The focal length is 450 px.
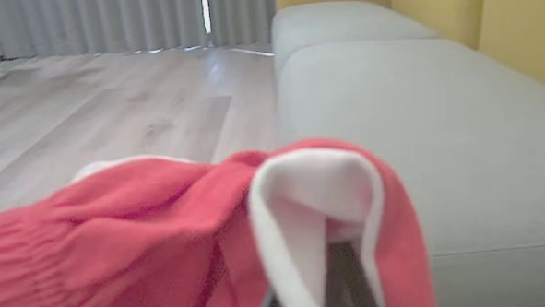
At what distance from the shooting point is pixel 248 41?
3585 mm

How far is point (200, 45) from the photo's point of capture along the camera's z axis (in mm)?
3591

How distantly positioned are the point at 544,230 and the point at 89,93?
244.0 centimetres

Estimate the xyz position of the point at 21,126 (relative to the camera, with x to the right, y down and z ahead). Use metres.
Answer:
(-1.080, -0.109, 2.070)

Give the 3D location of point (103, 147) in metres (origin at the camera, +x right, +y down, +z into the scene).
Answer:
(-0.626, -0.019, 1.763)

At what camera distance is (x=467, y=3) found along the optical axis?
4.781 ft

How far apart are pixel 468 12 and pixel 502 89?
74.8 centimetres

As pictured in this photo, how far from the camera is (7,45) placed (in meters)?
3.61

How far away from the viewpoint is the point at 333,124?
2.454 ft

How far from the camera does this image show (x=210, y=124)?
190.6 cm

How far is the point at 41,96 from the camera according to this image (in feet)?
8.32

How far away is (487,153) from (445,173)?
0.262 feet

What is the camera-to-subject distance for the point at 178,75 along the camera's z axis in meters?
2.81

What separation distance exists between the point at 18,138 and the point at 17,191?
557mm

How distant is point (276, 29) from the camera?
85.20 inches

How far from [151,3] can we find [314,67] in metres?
2.70

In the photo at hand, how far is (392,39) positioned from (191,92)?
127.9 cm

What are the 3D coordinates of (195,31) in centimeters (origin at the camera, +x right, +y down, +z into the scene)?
(-55.7, -89.2, 355.8)
